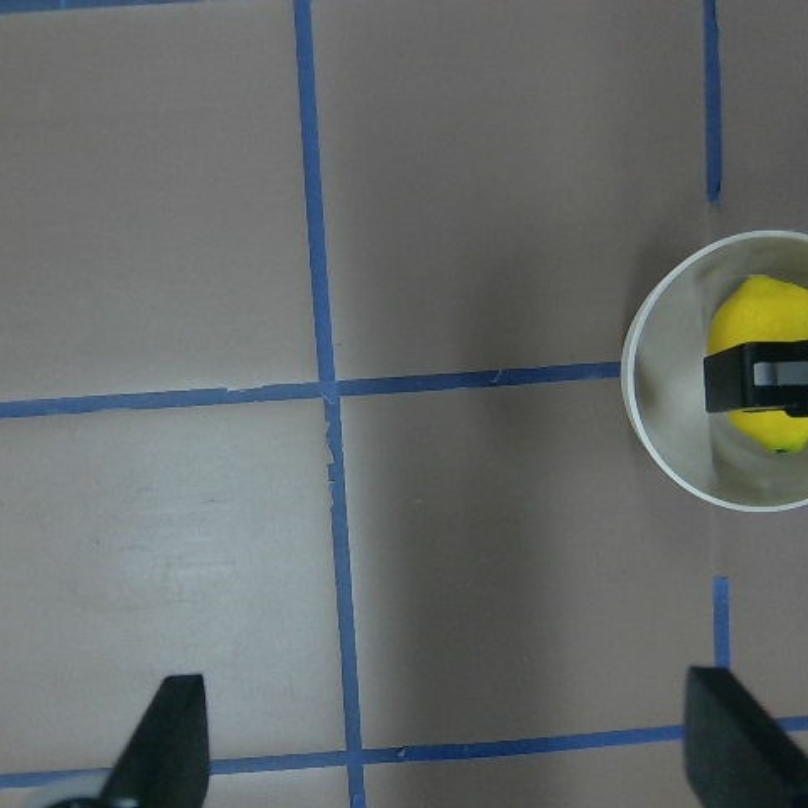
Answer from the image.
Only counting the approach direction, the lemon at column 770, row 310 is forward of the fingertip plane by 10.7 in.
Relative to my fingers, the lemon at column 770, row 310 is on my right.
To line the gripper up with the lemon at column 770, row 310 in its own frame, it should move 7.9 in to the right and 3.2 in up.
